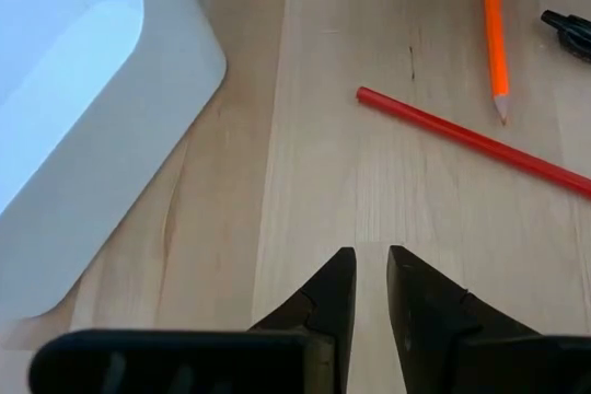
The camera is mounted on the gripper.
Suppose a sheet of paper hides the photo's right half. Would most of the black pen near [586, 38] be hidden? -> Yes
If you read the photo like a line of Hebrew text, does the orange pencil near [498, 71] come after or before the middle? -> Before
